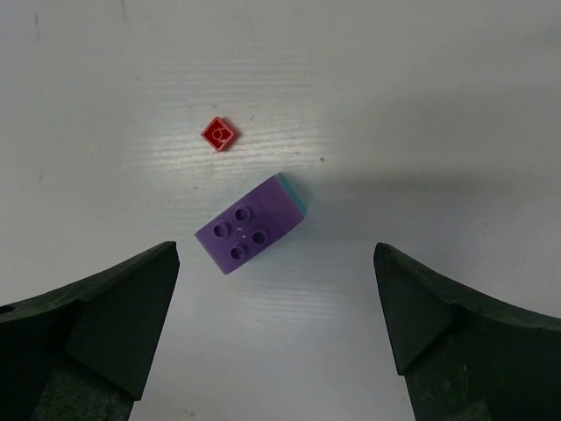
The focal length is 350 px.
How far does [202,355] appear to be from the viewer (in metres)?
0.256

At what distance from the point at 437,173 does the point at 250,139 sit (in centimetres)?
12.0

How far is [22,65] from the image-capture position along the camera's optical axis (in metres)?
0.236

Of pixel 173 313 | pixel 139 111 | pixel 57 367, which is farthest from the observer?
pixel 173 313

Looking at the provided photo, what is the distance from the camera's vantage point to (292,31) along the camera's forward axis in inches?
8.24

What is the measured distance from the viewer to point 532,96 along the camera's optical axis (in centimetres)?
19.8

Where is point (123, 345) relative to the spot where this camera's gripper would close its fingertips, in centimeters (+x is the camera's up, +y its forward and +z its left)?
(-2.2, -4.7, 4.4)

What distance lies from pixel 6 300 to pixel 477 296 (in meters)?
0.333

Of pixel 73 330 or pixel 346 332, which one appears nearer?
pixel 73 330

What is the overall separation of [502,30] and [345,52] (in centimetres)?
8.9

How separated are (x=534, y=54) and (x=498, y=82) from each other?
0.91 inches

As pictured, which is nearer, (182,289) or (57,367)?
(57,367)

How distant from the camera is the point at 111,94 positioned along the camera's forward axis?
231 mm

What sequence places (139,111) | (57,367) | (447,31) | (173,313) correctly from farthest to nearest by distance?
1. (173,313)
2. (139,111)
3. (447,31)
4. (57,367)

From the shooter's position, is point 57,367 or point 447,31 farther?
point 447,31

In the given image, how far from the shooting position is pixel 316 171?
0.222 meters

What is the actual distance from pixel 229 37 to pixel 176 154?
83 mm

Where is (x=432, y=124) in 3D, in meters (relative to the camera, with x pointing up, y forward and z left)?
(0.051, 0.208, -0.087)

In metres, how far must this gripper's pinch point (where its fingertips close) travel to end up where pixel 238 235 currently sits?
0.052

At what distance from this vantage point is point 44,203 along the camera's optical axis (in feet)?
0.828

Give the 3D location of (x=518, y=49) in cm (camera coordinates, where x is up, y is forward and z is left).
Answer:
(9.1, 19.5, -13.2)

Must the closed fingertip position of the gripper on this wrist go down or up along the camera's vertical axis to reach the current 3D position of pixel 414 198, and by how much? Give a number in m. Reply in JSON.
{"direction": "up", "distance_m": 0.025}

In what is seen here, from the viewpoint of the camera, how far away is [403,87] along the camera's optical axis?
8.12 inches

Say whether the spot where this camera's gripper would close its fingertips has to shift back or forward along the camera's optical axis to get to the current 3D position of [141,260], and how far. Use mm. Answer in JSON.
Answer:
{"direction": "back", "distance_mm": 30}

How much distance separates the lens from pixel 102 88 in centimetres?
23.1

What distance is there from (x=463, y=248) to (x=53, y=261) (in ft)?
0.963

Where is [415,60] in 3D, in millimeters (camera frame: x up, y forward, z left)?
(88, 203, -76)
